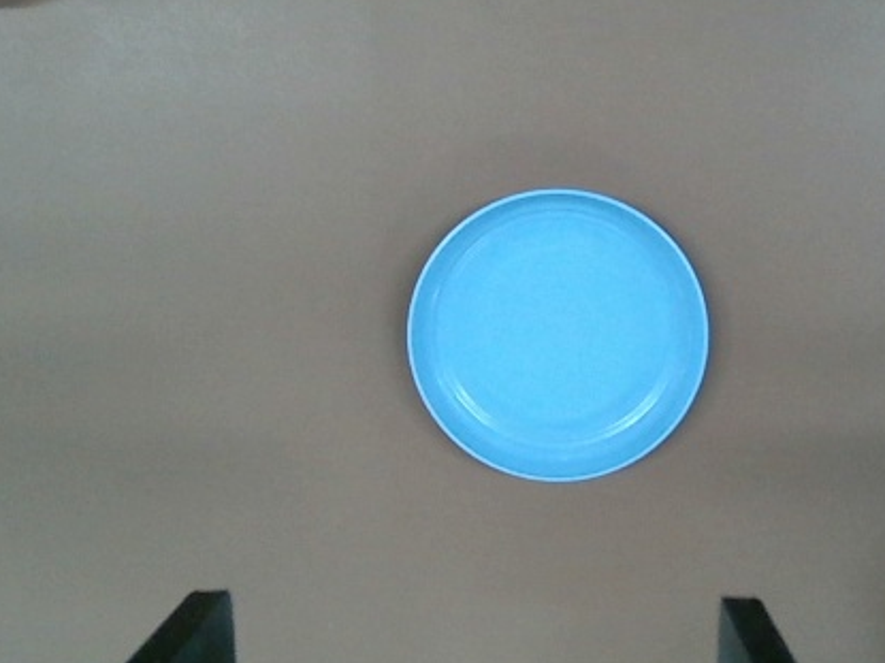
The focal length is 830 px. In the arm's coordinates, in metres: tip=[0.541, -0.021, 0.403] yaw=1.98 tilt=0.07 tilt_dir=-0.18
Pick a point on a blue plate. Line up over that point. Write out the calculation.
Blue plate: at (559, 314)
Spot straight below the gripper: (541, 299)
Error right in the picture ≈ 0.013 m
Error up in the picture ≈ -0.010 m
Picture right, in the arm's axes = (cos(yaw), sin(yaw)) = (cos(1.98), sin(1.98)) = (-0.398, 0.917)
Picture up, in the arm's axes = (-sin(yaw), cos(yaw)) = (-0.917, -0.398)
Move = error right × picture right + error up × picture up = 0.013 × (-0.398, 0.917) + (-0.010) × (-0.917, -0.398) = (0.004, 0.016) m
New position = tip + move = (0.541, -0.021) + (0.004, 0.016) = (0.545, -0.005) m
Distance to move = √(0.004² + 0.016²) = 0.016 m
Already lined up (within 0.02 m)? 0.016 < 0.02, so yes
